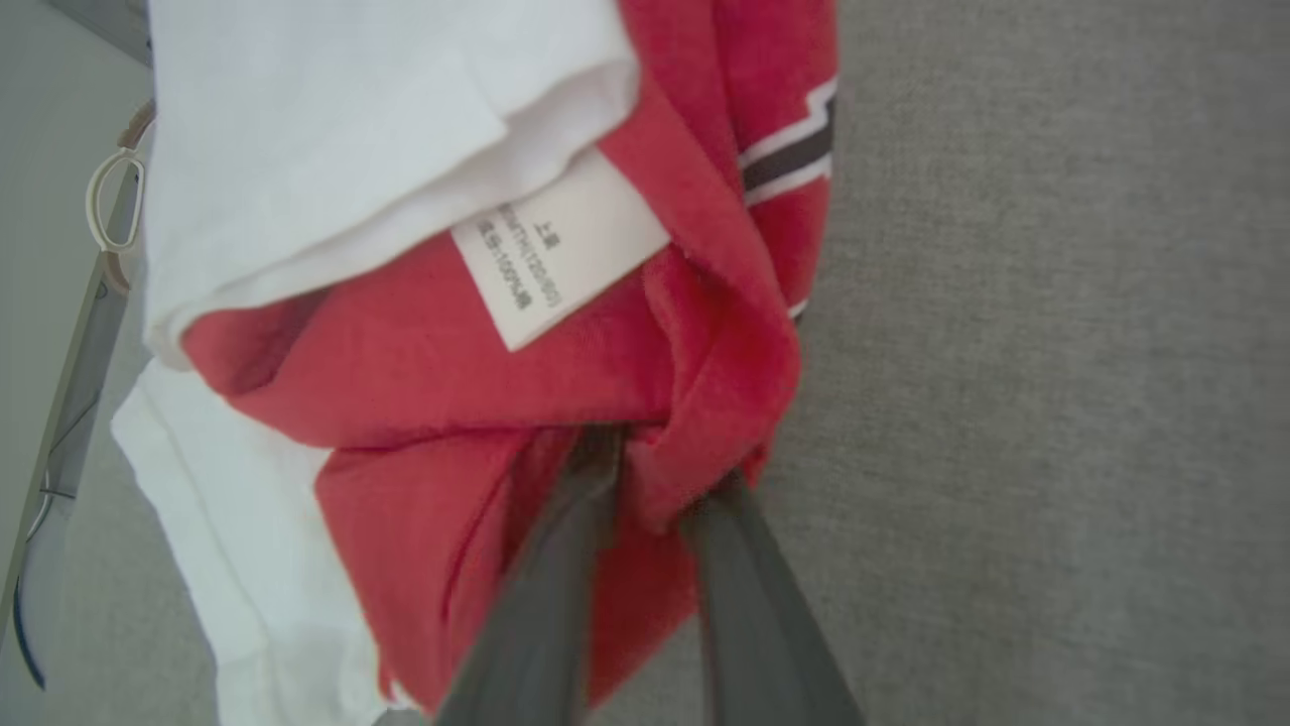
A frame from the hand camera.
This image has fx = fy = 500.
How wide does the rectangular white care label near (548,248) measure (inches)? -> About 0.8 in
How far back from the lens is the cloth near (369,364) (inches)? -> About 3.6 in
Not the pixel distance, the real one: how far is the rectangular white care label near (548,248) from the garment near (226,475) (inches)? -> About 4.7 in
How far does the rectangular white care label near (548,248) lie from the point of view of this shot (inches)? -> About 3.1 in
